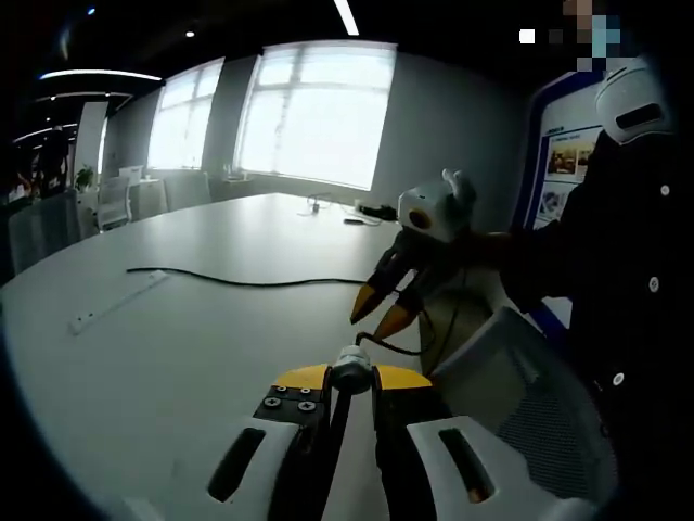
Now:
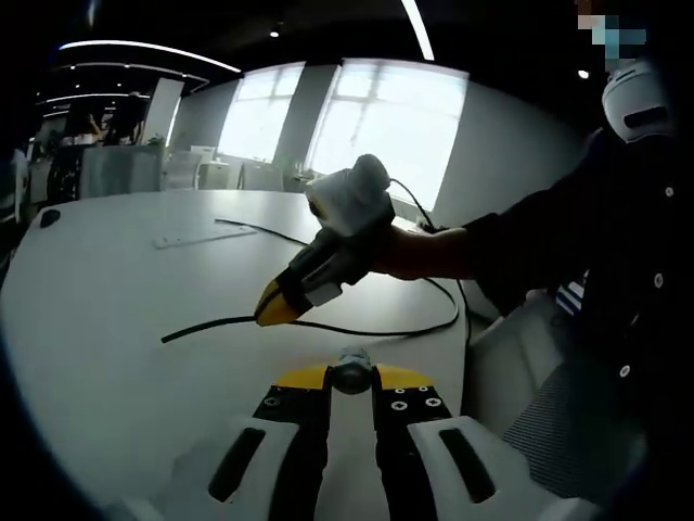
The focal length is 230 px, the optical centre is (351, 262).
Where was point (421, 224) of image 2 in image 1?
[360, 207]
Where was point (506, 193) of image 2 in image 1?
[447, 161]
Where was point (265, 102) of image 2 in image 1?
[187, 107]
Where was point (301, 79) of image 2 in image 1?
[222, 76]
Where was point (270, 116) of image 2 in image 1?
[194, 120]
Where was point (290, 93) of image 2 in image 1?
[211, 93]
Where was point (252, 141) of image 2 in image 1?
[178, 150]
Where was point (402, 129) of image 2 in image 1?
[329, 111]
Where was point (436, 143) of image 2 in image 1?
[366, 120]
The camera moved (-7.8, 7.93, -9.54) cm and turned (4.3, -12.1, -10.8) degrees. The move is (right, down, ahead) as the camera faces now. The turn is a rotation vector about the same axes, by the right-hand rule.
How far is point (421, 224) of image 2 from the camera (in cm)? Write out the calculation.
Same point in image 1: (360, 207)
Lens distortion: small
Corrected for the turn = (360, 207) rotated by (-4.3, 12.1, 10.8) degrees = (418, 231)
Disparity in y = 231 - 224 = 7 px, too small to triangulate
Depth: about 184.2 cm
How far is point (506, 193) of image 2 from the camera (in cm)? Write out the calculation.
Same point in image 1: (447, 161)
Lens distortion: too large to triangulate
Depth: about 185.9 cm
